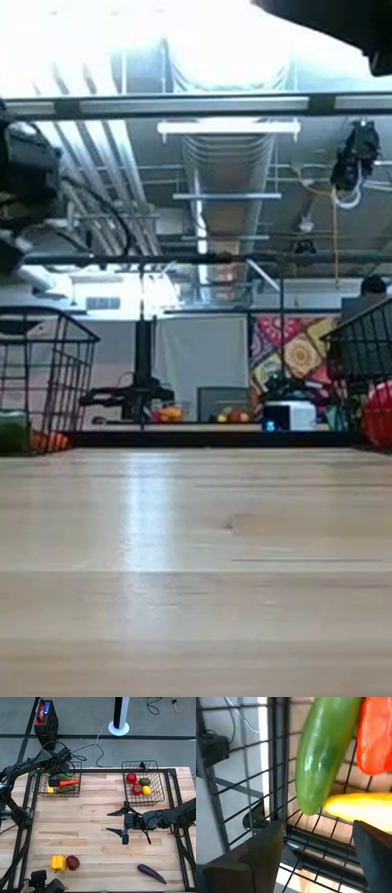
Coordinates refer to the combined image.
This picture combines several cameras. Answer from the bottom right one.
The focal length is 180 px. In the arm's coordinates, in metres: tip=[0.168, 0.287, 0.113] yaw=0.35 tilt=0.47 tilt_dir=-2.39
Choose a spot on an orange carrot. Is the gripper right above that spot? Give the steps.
Orange carrot: at (378, 735)
Where the gripper would land: (355, 766)
Error right in the picture ≈ 0.020 m
Error up in the picture ≈ 0.042 m
Picture right, in the arm's axes = (cos(yaw), sin(yaw)) = (cos(0.35), sin(0.35)) = (0.939, 0.343)
Picture up, in the arm's axes = (-sin(yaw), cos(yaw)) = (-0.343, 0.939)
Move = error right * picture right + error up * picture up = 0.020 * (0.939, 0.343) + 0.042 * (-0.343, 0.939) = (0.004, 0.046) m
New position = tip + move = (0.168, 0.287) + (0.004, 0.046) = (0.172, 0.333) m
Length of the move = sqrt(0.004^2 + 0.046^2) = 0.046 m
Lined up (within 0.02 m)? 0.046 >= 0.02, so no
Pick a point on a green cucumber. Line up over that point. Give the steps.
Green cucumber: at (320, 757)
Where the gripper would land: (355, 766)
Error right in the picture ≈ -0.030 m
Error up in the picture ≈ 0.017 m
Picture right, in the arm's axes = (cos(yaw), sin(yaw)) = (cos(0.35), sin(0.35)) = (0.939, 0.343)
Picture up, in the arm's axes = (-sin(yaw), cos(yaw)) = (-0.343, 0.939)
Move = error right * picture right + error up * picture up = -0.030 * (0.939, 0.343) + 0.017 * (-0.343, 0.939) = (-0.034, 0.006) m
New position = tip + move = (0.168, 0.287) + (-0.034, 0.006) = (0.134, 0.293) m
Length of the move = sqrt((-0.034)^2 + 0.006^2) = 0.035 m
Lined up before moving (within 0.02 m)? 0.035 >= 0.02, so no
